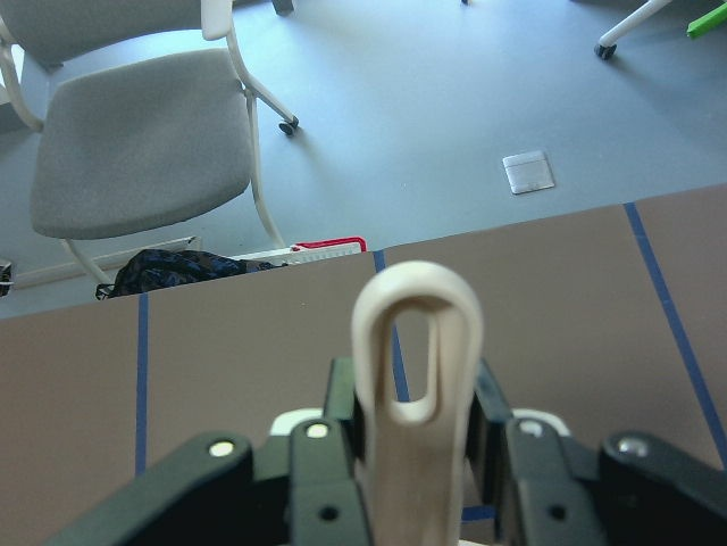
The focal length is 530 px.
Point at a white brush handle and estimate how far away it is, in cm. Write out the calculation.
Location: (415, 438)
Edges: (360, 403), (470, 403)
Size in the image = 470 - 360 = 110 px
Real size: about 2.8 cm
Distance from the camera = focal length * real size / size in the image = 530 * 2.8 / 110 = 13.5 cm
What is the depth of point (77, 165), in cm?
101.7
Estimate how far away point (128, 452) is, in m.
0.467
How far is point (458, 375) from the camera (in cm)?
13.1
